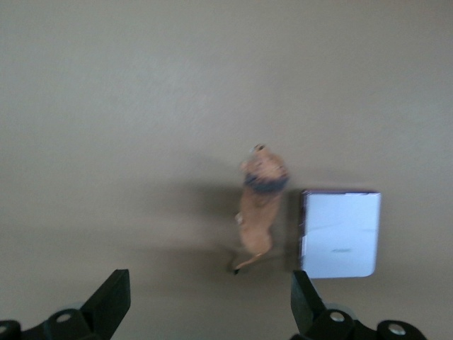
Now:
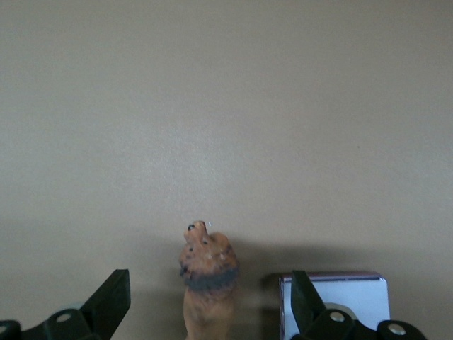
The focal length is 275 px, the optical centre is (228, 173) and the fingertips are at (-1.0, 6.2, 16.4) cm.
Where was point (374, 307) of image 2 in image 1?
[366, 213]
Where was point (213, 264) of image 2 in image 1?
[278, 173]
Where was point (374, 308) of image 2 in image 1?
[365, 214]
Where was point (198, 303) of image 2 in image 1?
[259, 202]
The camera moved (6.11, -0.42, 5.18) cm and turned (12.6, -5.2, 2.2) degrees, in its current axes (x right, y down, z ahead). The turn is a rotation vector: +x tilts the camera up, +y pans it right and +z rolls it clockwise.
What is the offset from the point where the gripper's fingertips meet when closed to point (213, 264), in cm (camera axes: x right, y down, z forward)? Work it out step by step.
Same point in image 1: (278, 173)
Lens distortion: small
With the camera's turn undone = (278, 173) rotated by (-12.6, 5.2, -2.2) degrees = (307, 233)
Parallax in x = 307 − 213 = 94 px
Pixels from centre = 307 − 228 = 79 px
Depth = (focal length × move right − pixels from centre × move ahead) / parallax = (275 × 6.11 − 79 × 5.18) / 94 = (1680.25 − 409.22) / 94 = 1271.03 / 94 = 13.5 cm
Right of the camera = (x − centre x) × depth / focal length = (213 − 228) × 13.5 / 275 = -0.7 cm
Down from the camera = (y − centre y) × depth / focal length = (264 − 173) × 13.5 / 275 = 4.5 cm
Offset = (right, down, depth) − fingertips = (-0.7, 4.5, 13.5) − (-1.0, 6.2, 16.4) = (0.3, -1.7, -2.9) cm
Between the fingers? no
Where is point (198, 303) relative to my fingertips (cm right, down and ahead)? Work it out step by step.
Same point in image 1: (259, 202)
Lens distortion: small
With the camera's turn undone = (259, 202) rotated by (-12.6, 5.2, -2.2) degrees = (289, 265)
Parallax in x = 289 − 198 = 91 px
Pixels from centre = 289 − 228 = 61 px
Depth = (focal length × move right − pixels from centre × move ahead) / parallax = (275 × 6.11 − 61 × 5.18) / 91 = (1680.25 − 315.98) / 91 = 1364.27 / 91 = 15.0 cm
Right of the camera = (x − centre x) × depth / focal length = (198 − 228) × 15.0 / 275 = -1.6 cm
Down from the camera = (y − centre y) × depth / focal length = (303 − 173) × 15.0 / 275 = 7.1 cm
Offset = (right, down, depth) − fingertips = (-1.6, 7.1, 15.0) − (-1.0, 6.2, 16.4) = (-0.6, 0.9, -1.4) cm
Between the fingers? yes
